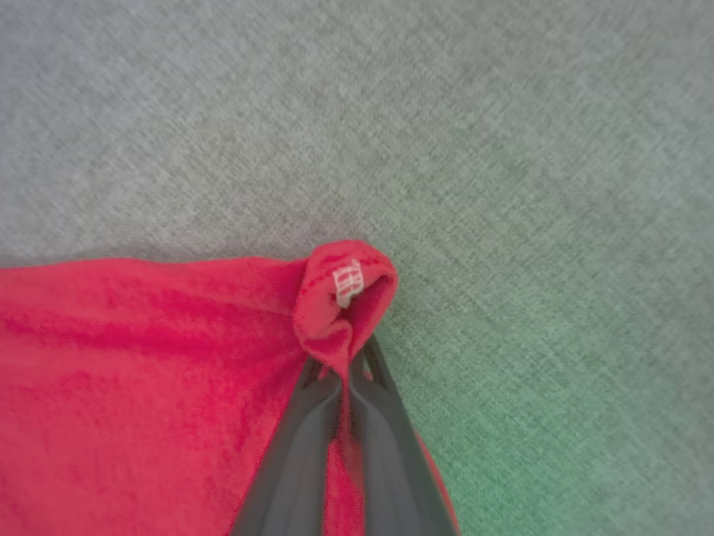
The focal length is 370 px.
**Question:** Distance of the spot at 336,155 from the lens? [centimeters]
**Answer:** It's roughly 8.4cm from the lens.

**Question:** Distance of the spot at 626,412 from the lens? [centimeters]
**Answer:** It's roughly 9.1cm from the lens.

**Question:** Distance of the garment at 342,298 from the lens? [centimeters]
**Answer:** It's roughly 7.6cm from the lens.

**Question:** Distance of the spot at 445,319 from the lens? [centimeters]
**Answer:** It's roughly 8.8cm from the lens.

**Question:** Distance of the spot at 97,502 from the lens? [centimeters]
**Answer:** It's roughly 8.9cm from the lens.

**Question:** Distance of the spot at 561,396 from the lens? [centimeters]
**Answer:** It's roughly 9.0cm from the lens.

